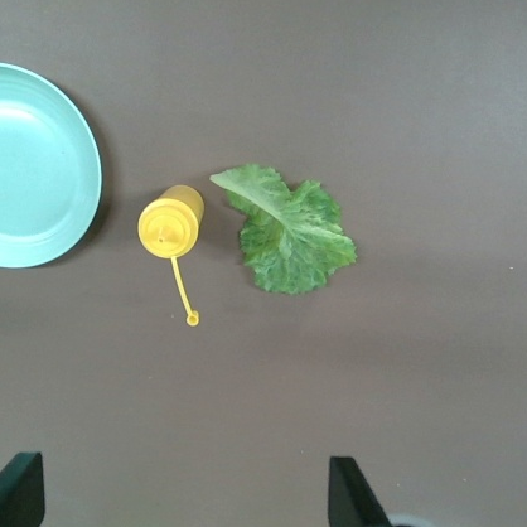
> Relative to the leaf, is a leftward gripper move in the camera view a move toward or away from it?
Away from.
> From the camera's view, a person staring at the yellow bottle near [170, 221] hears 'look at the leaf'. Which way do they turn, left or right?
Right.
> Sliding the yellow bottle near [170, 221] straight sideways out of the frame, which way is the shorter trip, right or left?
Left.
